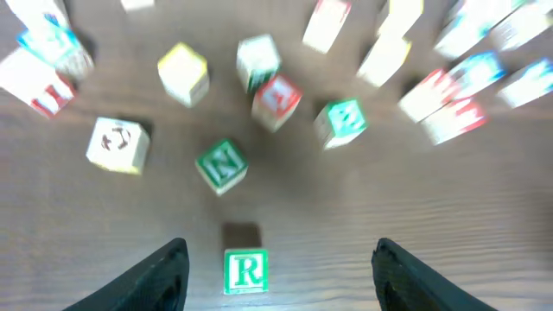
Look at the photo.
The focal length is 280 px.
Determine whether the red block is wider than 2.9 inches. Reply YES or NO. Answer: NO
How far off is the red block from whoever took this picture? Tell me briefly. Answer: Looks like 9.2 inches.
